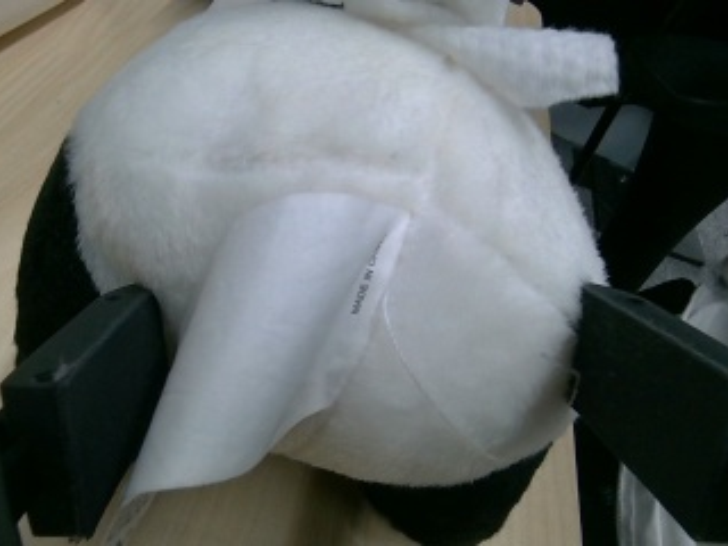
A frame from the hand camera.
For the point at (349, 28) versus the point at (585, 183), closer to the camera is the point at (349, 28).
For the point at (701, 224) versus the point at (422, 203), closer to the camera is the point at (422, 203).
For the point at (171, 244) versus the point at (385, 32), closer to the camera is the point at (171, 244).
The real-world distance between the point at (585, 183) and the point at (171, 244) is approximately 59.7 inches.
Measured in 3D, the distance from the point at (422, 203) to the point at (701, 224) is 66.2 inches.
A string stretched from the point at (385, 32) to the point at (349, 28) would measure 0.4 inches.
